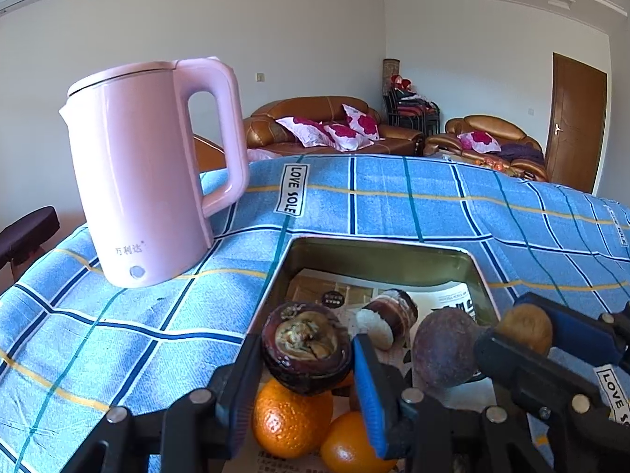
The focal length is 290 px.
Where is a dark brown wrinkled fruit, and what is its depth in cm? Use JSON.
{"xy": [305, 341], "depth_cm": 10.8}
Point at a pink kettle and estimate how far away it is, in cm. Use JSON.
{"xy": [146, 210], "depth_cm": 23.4}
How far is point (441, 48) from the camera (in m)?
2.865
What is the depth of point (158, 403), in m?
0.152
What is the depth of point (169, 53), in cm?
153.6
